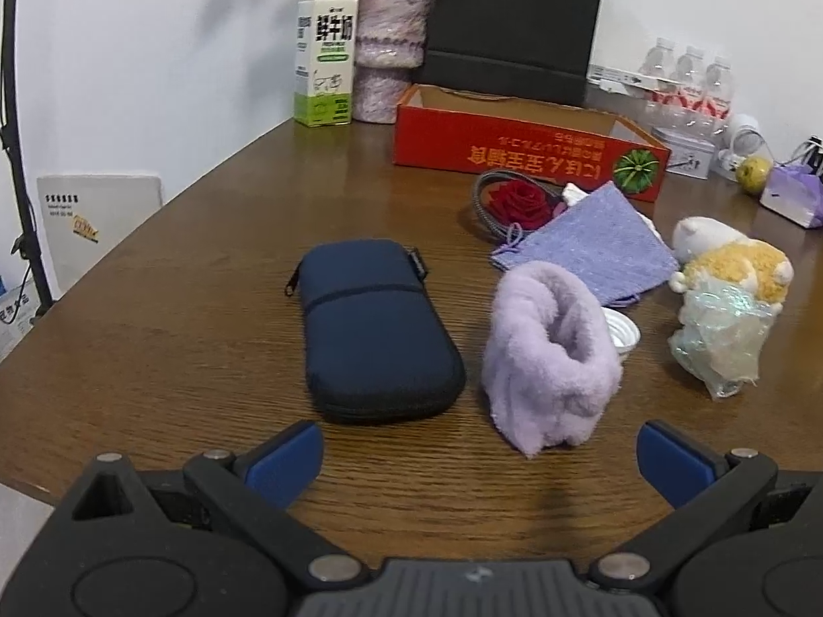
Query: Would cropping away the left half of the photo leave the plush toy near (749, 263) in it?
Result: yes
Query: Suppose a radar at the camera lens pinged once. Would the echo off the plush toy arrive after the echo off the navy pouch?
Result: yes
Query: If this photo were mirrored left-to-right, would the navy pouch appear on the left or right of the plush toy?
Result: right
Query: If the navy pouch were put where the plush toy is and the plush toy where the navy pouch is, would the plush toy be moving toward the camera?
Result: yes
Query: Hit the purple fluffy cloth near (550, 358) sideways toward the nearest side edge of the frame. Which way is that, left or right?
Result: right
